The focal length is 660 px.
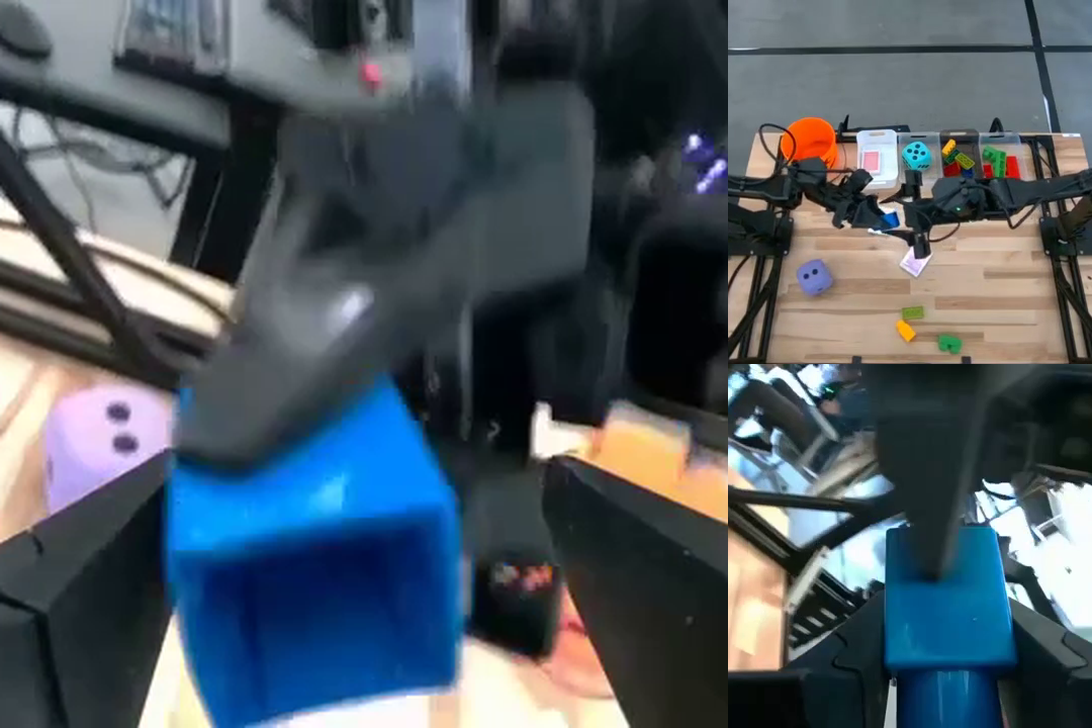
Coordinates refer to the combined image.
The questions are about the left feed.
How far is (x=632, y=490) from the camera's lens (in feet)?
0.31

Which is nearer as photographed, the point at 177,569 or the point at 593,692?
the point at 177,569

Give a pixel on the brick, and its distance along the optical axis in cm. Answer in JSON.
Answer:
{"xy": [309, 528], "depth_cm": 7.5}

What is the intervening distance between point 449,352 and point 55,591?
0.11 m

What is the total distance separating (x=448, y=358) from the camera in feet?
0.50

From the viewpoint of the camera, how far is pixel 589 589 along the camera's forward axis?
95 mm

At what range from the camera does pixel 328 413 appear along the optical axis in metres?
0.09

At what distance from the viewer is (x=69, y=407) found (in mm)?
427

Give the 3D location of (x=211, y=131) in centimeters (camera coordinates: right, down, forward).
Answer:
(-19.7, -29.7, 83.0)

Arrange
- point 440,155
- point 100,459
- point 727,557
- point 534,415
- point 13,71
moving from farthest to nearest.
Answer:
point 13,71, point 100,459, point 534,415, point 440,155, point 727,557

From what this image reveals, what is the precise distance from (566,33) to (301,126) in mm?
55

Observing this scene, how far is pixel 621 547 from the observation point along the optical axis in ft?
0.29

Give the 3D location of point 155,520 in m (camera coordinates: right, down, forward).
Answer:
(-0.027, 0.020, 0.084)

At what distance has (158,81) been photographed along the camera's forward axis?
2.831ft

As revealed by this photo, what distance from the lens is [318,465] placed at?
0.08 meters

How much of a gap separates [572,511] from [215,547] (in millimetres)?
54

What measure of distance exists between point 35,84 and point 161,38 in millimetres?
227

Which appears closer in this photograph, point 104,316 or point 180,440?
point 180,440
